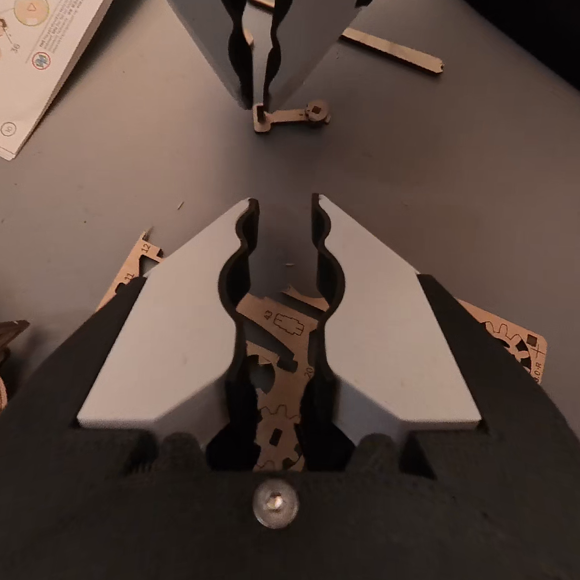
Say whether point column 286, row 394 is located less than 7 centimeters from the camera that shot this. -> Nope.
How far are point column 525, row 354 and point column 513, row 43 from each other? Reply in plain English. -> The estimated distance from point column 513, row 43 to point column 525, row 354 is 16.2 centimeters.
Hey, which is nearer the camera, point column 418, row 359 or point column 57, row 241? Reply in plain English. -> Of point column 57, row 241 and point column 418, row 359, the one nearer the lens is point column 418, row 359.
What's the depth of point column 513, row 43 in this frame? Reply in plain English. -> Judging by eye, point column 513, row 43 is 19.1 centimeters from the camera.
